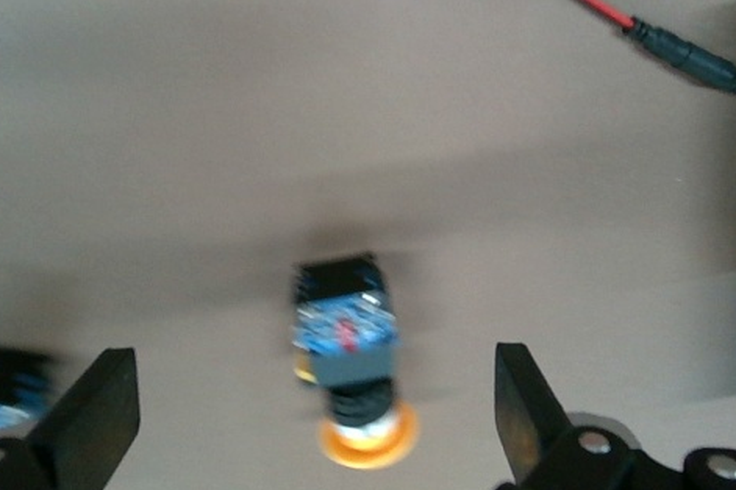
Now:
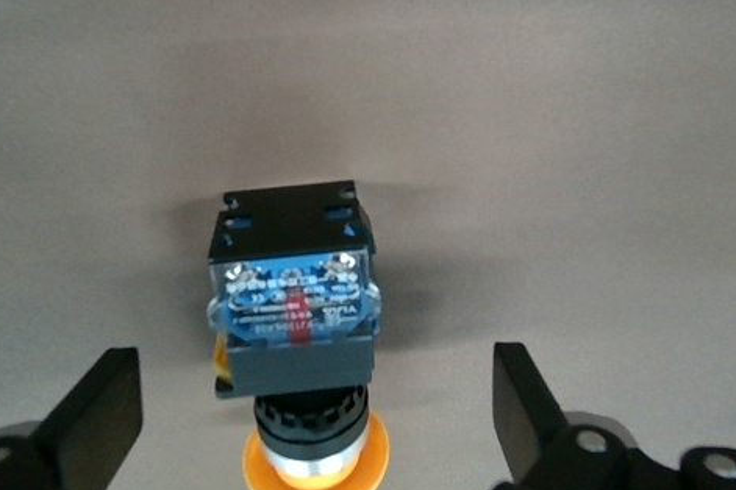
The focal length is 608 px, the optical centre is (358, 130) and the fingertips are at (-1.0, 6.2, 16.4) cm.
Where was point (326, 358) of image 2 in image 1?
[365, 360]
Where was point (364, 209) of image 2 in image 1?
[381, 269]
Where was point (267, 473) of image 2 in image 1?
[334, 441]
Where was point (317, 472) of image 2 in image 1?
[366, 435]
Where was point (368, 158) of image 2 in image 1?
[381, 236]
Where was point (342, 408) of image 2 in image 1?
[378, 392]
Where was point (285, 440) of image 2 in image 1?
[344, 415]
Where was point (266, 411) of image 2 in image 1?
[331, 397]
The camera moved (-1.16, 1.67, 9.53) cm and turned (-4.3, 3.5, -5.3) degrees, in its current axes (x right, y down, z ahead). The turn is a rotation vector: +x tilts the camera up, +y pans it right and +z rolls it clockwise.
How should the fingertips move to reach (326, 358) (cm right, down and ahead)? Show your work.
Match in image 1: (365, 360)
Lens distortion: small
Without the rotation = (365, 360) rotated by (4.3, -3.5, 5.3) degrees = (309, 308)
Shift in y = 308 - 358 = -50 px
Pixels from centre = 308 - 130 = 178 px
Depth = (focal length · move down - pixels from centre · move ahead) / shift = (608 · 1.67 - 178 · 9.53) / (-50) = (1015.36 - 1696.34) / (-50) = -680.98 / (-50) = 13.6 cm
Right of the camera = (x - centre x) · depth / focal length = (326 - 358) · 13.6 / 608 = -0.7 cm
Down from the camera = (y - centre y) · depth / focal length = (358 - 130) · 13.6 / 608 = 5.1 cm
Offset = (right, down, depth) - fingertips = (-0.7, 5.1, 13.6) - (-1.0, 6.2, 16.4) = (0.3, -1.1, -2.8) cm
Between the fingers? maybe
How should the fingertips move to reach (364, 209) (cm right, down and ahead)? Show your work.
Match in image 1: (381, 269)
Lens distortion: small
Without the rotation = (381, 269) rotated by (4.3, -3.5, 5.3) degrees = (333, 222)
Shift in x = 333 - 364 = -31 px
Pixels from centre = 333 - 358 = -25 px
Depth = (focal length · move right - pixels from centre · move ahead) / shift = (608 · (-1.16) - (-25) · 9.53) / (-31) = (-705.28 - (-238.25)) / (-31) = -467.03 / (-31) = 15.1 cm
Right of the camera = (x - centre x) · depth / focal length = (364 - 358) · 15.1 / 608 = 0.1 cm
Down from the camera = (y - centre y) · depth / focal length = (209 - 130) · 15.1 / 608 = 2.0 cm
Offset = (right, down, depth) - fingertips = (0.1, 2.0, 15.1) - (-1.0, 6.2, 16.4) = (1.1, -4.2, -1.3) cm
Between the fingers? no
